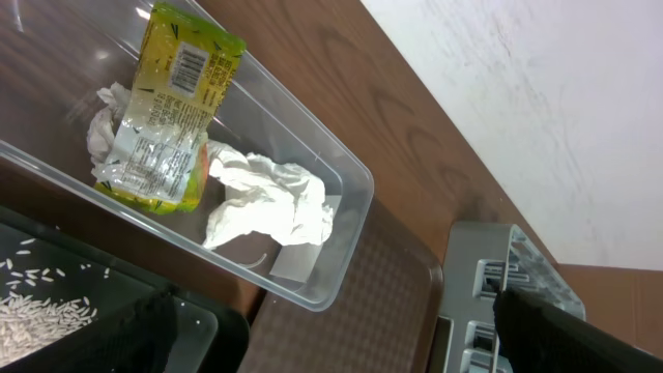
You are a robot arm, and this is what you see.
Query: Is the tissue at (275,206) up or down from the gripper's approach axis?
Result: down
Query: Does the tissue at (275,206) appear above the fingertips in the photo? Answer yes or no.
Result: yes
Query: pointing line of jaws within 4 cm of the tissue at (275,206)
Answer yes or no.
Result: no
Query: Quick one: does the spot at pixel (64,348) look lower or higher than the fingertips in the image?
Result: lower
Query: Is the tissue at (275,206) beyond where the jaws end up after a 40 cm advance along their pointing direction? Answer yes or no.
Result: no
